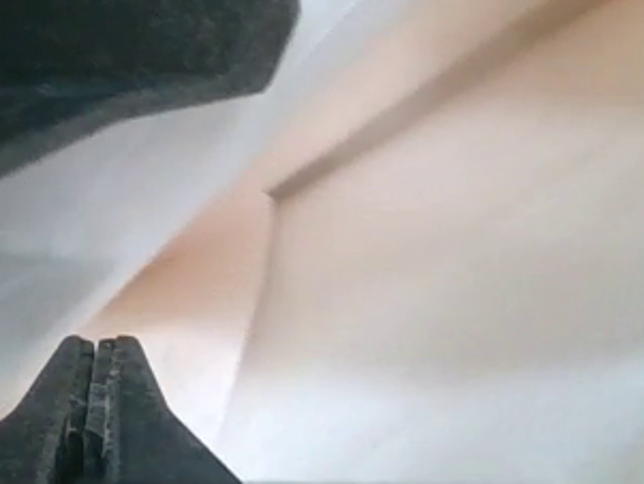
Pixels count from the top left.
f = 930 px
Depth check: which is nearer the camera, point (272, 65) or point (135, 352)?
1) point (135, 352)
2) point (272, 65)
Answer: 2
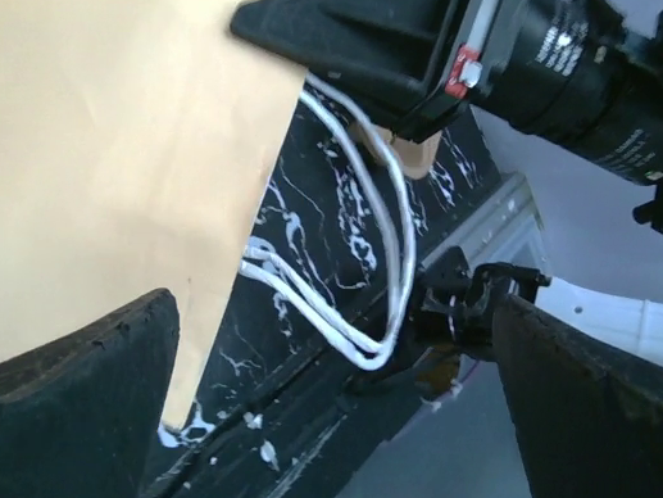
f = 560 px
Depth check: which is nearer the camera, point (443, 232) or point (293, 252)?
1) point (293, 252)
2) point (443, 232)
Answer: 1
